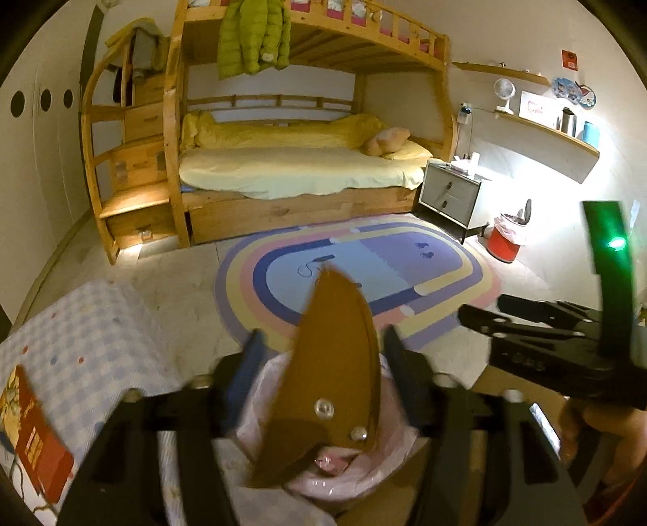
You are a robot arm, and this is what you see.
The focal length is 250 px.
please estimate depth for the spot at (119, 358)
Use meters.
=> About 0.193 meters
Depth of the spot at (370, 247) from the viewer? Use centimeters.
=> About 125.7 centimeters
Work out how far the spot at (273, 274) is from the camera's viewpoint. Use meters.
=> About 1.014 meters
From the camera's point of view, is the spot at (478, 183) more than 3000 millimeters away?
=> No
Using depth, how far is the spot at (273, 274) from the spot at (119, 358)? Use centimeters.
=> About 82.6 centimeters
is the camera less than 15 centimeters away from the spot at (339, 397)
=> Yes
